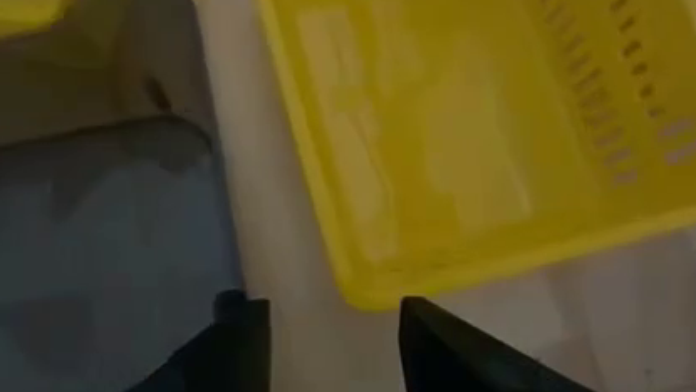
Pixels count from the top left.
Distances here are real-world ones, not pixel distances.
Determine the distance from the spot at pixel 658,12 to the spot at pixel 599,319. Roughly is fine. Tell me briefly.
Just about 10 centimeters.
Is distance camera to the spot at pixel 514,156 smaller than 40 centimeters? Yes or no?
Yes
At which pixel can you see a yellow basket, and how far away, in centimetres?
510,92, 21 centimeters
